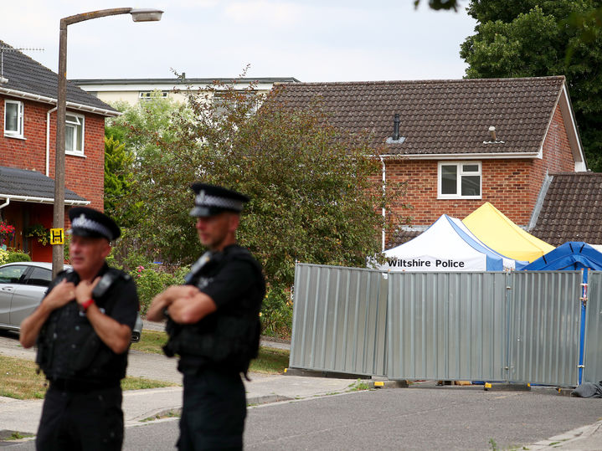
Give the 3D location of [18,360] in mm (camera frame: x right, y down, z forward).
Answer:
(-4531, 2158, 15892)

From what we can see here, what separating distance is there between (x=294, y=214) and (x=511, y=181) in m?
13.9

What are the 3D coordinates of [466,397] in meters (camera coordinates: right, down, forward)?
(2.49, 2.58, 14.87)

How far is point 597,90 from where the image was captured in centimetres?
4066

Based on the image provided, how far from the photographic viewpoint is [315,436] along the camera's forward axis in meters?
10.5

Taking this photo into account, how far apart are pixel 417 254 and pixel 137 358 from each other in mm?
5654

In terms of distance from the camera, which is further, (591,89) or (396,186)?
(591,89)

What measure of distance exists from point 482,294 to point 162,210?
21.0 feet

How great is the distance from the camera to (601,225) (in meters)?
30.2

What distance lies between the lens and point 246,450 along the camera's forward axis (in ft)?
31.2

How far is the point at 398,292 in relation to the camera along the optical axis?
54.6ft

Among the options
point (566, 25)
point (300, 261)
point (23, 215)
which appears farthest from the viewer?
point (23, 215)

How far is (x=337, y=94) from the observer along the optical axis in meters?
34.2

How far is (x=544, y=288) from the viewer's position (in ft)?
52.3

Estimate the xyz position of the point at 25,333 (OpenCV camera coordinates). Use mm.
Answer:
(-1394, 547, 5022)

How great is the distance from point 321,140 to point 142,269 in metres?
9.68

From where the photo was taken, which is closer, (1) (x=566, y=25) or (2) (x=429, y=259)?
(1) (x=566, y=25)

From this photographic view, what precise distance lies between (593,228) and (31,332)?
27256mm

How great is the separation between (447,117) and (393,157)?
461 inches

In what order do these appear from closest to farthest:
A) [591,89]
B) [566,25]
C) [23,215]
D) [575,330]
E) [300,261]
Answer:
[566,25]
[575,330]
[300,261]
[23,215]
[591,89]

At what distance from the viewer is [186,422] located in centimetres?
473

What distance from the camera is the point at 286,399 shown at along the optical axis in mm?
14400

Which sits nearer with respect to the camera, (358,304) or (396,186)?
(358,304)
